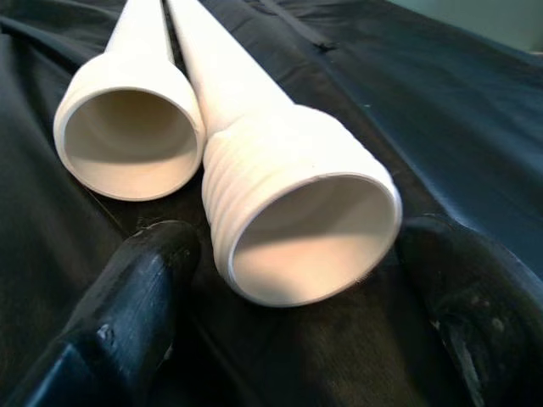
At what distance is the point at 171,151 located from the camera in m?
0.129

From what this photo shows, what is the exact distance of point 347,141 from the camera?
0.080 meters

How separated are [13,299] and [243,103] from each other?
8.8 centimetres

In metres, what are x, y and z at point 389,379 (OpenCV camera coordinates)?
(0.029, 0.044, 0.083)

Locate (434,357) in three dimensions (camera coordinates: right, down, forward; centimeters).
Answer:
(4.1, 4.0, 8.5)

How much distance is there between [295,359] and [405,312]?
0.033 meters

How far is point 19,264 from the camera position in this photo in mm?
102

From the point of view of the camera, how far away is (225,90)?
0.122 m

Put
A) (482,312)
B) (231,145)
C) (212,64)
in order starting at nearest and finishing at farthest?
(482,312), (231,145), (212,64)

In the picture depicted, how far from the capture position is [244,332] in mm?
90

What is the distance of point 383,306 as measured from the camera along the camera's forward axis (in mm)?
97

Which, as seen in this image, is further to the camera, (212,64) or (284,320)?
(212,64)

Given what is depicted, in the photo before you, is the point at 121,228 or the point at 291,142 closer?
the point at 291,142

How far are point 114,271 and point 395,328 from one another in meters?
0.073

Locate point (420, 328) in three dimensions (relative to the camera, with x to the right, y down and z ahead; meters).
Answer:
(0.039, 0.035, 0.090)

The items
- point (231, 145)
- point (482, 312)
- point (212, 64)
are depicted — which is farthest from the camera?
point (212, 64)

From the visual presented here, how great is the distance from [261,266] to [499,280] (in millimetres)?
53

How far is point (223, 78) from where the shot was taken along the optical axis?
0.427 feet

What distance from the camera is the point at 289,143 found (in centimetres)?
7.8

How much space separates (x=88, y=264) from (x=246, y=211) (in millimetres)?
67

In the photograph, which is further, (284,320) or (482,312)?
(284,320)

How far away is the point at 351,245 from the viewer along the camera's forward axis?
0.306 feet

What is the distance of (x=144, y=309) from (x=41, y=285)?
2.12 inches
